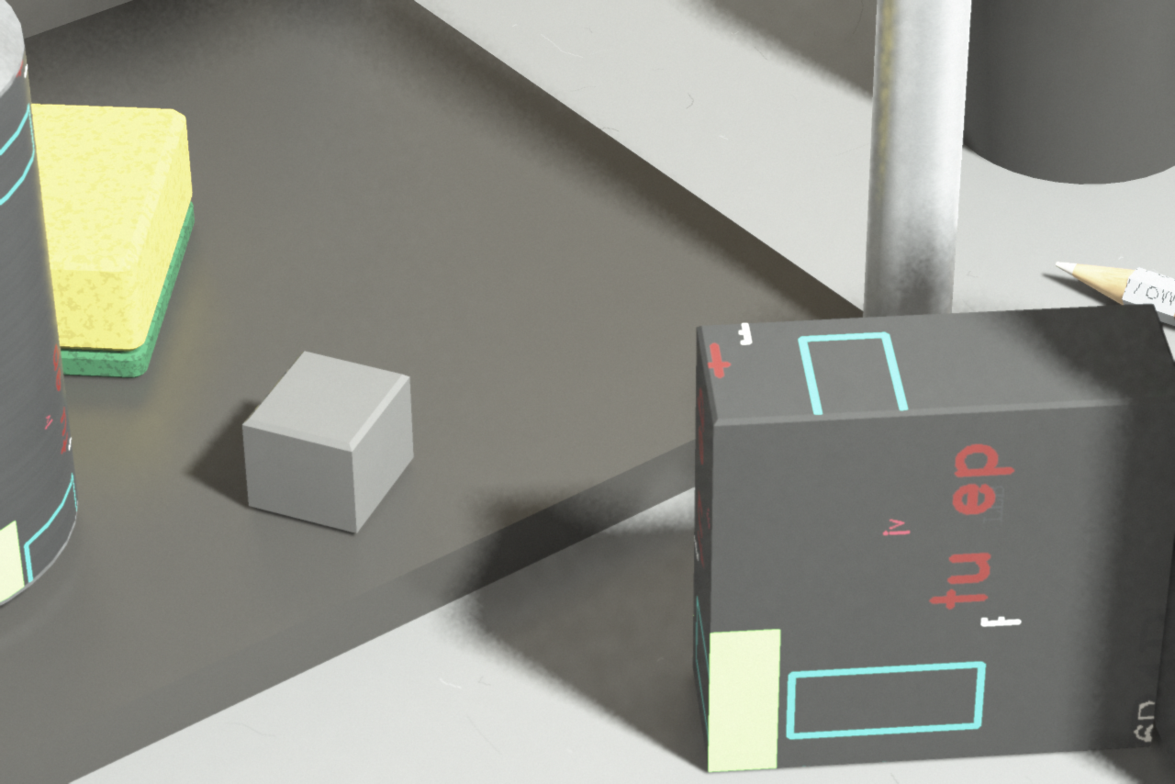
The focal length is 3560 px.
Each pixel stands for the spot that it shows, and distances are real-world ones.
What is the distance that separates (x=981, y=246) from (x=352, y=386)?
6.57 inches

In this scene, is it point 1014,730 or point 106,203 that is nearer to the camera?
point 1014,730

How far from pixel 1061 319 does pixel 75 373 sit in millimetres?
213

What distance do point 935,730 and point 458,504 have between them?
0.107m

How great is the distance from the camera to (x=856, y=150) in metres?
0.813

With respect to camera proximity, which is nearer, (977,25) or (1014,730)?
(1014,730)

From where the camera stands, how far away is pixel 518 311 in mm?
740

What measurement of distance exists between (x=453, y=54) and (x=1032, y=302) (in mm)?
153

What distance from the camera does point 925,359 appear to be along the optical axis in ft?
2.000

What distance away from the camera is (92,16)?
841 millimetres

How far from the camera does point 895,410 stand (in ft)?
1.961

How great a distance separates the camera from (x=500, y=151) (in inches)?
31.14

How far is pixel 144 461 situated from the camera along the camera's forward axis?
2.295ft

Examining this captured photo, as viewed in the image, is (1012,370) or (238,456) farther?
(238,456)

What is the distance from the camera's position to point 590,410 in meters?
0.712

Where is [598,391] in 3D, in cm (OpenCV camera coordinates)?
(0.2, 0.0, 71.7)

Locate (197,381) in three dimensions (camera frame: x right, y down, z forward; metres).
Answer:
(-0.079, -0.002, 0.721)
